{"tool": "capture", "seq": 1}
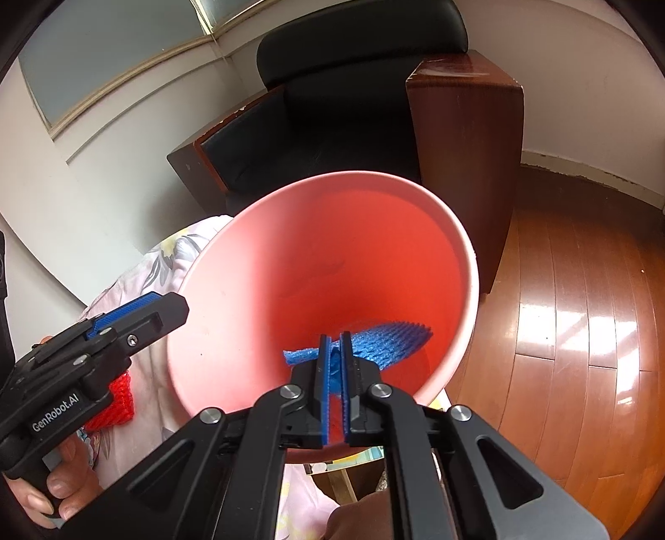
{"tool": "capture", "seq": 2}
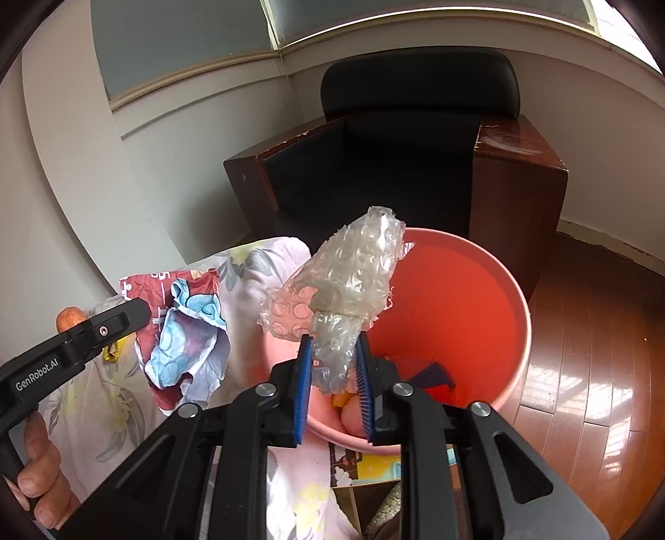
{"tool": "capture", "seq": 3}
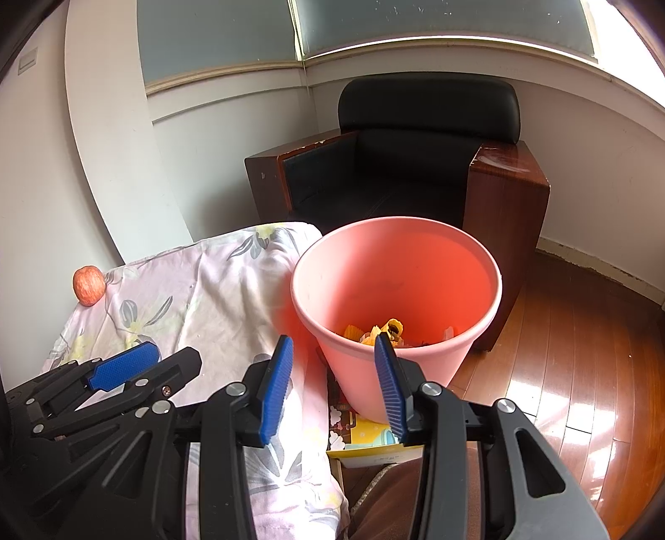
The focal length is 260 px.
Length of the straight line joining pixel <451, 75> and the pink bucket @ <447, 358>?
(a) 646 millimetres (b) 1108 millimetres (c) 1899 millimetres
(b)

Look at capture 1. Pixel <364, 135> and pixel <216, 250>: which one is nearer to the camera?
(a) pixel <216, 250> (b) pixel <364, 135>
(a)

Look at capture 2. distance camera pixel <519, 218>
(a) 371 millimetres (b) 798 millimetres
(a)

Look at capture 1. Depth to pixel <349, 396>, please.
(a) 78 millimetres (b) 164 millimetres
(a)

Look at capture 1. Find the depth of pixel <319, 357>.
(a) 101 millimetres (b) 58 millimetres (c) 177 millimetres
(a)

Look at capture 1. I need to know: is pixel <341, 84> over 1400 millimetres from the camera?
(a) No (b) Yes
(a)

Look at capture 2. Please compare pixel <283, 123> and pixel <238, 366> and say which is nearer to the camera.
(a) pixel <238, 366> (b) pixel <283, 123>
(a)

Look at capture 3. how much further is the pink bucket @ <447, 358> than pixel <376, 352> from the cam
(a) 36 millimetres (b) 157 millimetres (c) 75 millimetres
(c)

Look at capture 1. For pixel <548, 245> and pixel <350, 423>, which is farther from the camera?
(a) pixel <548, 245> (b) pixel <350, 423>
(a)

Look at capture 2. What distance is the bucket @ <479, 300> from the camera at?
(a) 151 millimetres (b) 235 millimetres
(b)

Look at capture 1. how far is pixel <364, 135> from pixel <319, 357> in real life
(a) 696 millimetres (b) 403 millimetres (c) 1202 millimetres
(a)

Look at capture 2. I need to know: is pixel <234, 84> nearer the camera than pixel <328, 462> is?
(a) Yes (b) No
(b)

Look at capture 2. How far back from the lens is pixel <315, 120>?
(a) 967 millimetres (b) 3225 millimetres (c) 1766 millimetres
(a)

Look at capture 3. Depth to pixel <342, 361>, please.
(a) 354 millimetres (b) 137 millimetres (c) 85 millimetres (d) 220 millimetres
(d)

